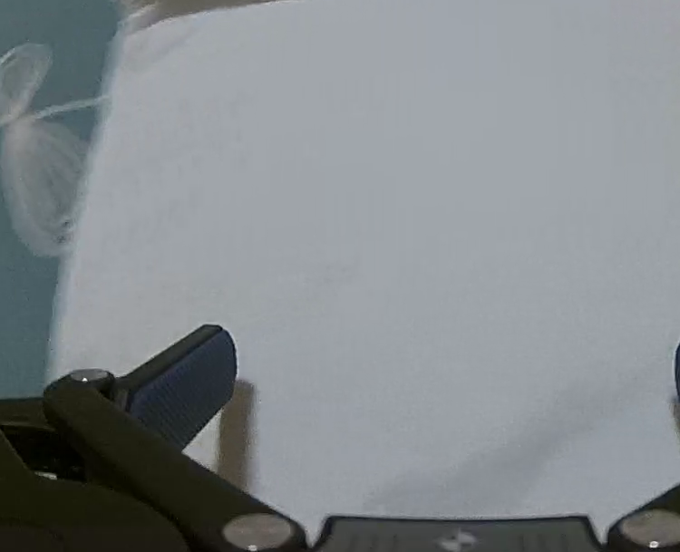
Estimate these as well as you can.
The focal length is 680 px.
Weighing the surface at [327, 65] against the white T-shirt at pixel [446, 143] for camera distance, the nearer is the white T-shirt at pixel [446, 143].
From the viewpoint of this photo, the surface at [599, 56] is 9.8 in away.
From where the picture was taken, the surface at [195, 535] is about 2.7 in away.
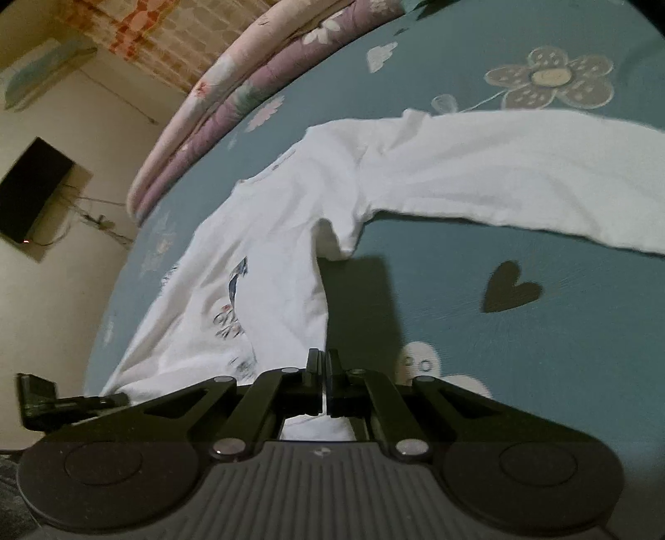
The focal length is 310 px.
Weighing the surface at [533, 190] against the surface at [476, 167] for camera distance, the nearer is the surface at [533, 190].
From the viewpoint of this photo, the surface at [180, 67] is 76.4 in away.
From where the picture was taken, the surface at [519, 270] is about 6.8 in away.
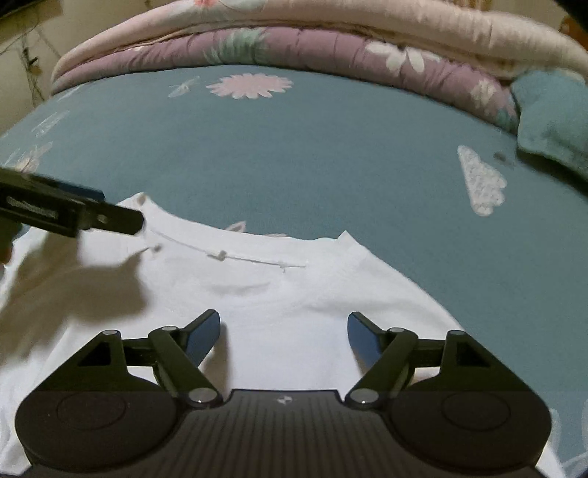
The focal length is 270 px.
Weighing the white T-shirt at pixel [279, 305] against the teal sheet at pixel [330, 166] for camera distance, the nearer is the white T-shirt.
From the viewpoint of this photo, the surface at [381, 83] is 17.0 in away.
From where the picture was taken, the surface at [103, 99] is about 18.1 in away.
